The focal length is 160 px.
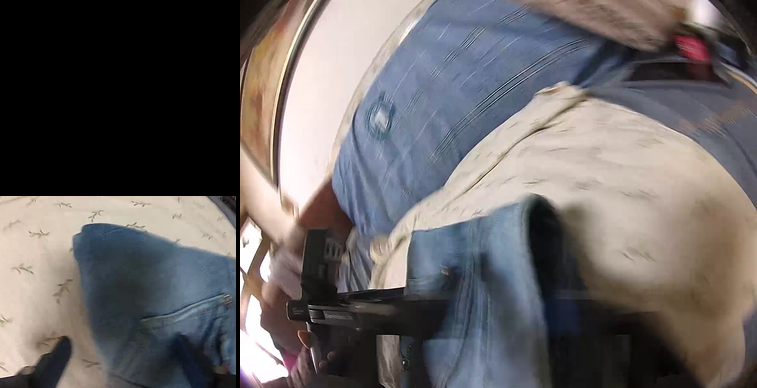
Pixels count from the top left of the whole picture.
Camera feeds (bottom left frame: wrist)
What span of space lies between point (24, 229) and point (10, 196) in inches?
3.87

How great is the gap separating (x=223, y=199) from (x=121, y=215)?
1.159 ft

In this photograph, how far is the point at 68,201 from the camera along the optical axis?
0.187 meters

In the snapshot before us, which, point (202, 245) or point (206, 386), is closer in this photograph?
point (206, 386)

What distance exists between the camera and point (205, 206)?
24.7 cm

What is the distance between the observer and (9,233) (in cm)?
16.2

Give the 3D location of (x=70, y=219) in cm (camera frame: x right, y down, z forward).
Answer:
(-5.8, -8.8, 17.5)

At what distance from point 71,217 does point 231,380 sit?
0.216 meters

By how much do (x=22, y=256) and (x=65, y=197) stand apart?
4.23 inches

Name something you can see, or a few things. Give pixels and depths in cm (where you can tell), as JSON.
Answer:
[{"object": "cream leaf-print cover", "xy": [1, 254], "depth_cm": 14.8}, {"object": "blue jeans", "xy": [157, 290]}]

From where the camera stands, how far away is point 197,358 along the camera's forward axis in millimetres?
84

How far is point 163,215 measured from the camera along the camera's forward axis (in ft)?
0.664

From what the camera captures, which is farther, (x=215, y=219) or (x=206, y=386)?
(x=215, y=219)

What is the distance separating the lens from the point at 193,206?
0.233m

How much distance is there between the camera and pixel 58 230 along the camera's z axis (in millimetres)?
167

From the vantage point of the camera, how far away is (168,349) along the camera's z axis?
0.115m

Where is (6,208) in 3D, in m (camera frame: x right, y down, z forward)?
(-0.171, -0.127, 0.175)

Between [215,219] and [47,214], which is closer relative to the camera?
[47,214]
